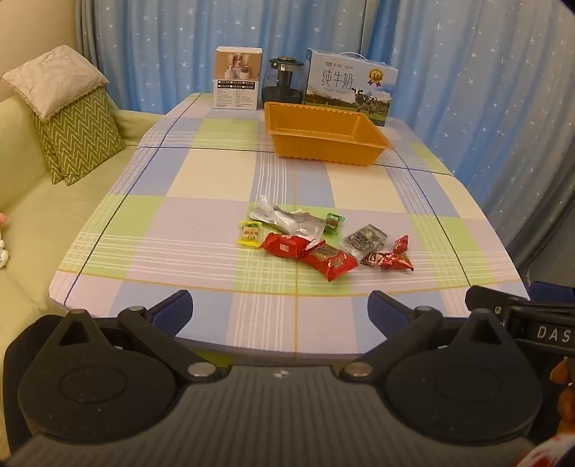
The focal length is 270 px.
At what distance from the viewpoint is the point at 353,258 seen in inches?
13.31

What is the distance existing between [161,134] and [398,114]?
34.06 inches

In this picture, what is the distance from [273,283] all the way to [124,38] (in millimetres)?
1472

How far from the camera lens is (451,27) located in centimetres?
61.6

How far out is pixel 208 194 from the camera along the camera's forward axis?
17.59 inches

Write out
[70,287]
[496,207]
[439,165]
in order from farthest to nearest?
[496,207] → [439,165] → [70,287]

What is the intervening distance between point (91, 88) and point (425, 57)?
1442 mm

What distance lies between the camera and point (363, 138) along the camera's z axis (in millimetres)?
631

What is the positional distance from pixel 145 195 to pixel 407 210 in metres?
0.489

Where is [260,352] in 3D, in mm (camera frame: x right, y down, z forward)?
(-21, 135, 265)

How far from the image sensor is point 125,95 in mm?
1198

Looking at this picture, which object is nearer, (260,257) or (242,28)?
(260,257)

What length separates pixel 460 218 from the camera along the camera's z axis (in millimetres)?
482

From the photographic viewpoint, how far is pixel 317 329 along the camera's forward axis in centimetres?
29.1

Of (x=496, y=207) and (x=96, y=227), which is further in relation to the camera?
(x=496, y=207)

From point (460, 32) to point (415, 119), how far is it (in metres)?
0.430

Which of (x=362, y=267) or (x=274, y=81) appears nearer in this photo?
(x=362, y=267)

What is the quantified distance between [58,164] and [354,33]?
1341 mm

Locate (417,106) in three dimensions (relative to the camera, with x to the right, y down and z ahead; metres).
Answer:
(0.539, -0.473, 0.877)

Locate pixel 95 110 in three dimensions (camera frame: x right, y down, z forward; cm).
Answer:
(-87.3, -55.2, 95.5)

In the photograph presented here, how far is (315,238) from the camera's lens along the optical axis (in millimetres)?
389

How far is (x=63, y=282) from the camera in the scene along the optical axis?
0.911ft

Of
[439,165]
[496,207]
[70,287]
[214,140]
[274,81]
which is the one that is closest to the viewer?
[70,287]
